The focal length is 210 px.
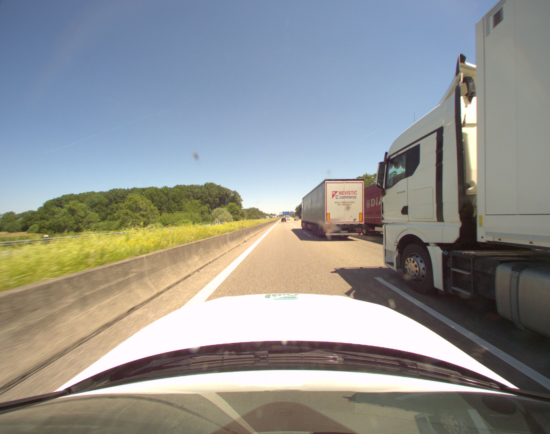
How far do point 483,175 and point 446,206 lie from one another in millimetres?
691

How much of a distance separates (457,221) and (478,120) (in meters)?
1.42

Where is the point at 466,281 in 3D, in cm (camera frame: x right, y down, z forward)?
(271, 94, 298)

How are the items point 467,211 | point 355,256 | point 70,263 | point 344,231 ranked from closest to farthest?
1. point 467,211
2. point 70,263
3. point 355,256
4. point 344,231

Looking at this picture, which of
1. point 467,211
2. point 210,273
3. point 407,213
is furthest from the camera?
point 210,273

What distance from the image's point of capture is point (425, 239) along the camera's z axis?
12.4ft

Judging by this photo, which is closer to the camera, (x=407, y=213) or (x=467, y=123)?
(x=467, y=123)

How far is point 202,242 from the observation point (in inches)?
282

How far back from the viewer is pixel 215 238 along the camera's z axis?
8594 millimetres

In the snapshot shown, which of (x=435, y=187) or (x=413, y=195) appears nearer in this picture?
(x=435, y=187)

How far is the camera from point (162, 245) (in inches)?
210

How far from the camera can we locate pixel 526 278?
2312mm

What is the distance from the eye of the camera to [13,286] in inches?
96.6

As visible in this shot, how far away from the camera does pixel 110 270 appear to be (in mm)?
3304

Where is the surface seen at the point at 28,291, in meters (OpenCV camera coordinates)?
(-2.74, 0.81, 2.25)

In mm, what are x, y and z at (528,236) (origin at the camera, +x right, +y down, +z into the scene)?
(2704, 226, 2230)

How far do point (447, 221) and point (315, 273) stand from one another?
3.33m

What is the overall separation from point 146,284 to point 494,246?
5.59 metres

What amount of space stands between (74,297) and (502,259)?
5.52m

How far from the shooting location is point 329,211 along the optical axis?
12138 millimetres

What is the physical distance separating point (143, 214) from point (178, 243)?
7256 centimetres

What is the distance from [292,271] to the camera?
621 centimetres

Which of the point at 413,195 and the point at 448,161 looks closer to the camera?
the point at 448,161
